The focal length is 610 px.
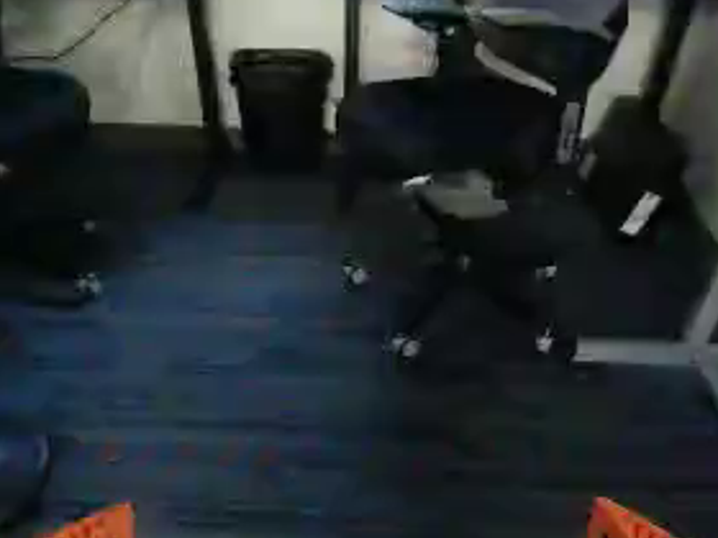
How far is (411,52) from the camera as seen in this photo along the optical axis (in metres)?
2.579

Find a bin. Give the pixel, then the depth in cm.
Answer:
[280,103], 248.0 cm

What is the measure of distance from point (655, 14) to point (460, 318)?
1483 millimetres

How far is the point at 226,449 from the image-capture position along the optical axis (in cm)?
129.3

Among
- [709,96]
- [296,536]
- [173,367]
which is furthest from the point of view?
[709,96]

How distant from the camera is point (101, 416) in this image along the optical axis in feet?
4.477

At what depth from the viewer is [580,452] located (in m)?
1.312

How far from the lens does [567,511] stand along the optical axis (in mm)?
1174

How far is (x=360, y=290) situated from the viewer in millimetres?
1854

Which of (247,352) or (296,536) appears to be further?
(247,352)

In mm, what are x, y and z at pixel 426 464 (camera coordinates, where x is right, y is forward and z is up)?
(146, 1269, -420)

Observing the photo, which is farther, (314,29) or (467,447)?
(314,29)

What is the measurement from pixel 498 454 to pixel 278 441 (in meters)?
0.486

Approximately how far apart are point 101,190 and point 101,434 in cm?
132.6

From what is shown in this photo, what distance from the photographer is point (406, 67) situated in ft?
8.574

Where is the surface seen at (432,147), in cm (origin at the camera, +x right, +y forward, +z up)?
(15.2, 136.7, 24.9)

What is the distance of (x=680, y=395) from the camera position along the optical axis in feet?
4.814

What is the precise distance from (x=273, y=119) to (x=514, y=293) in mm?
1248
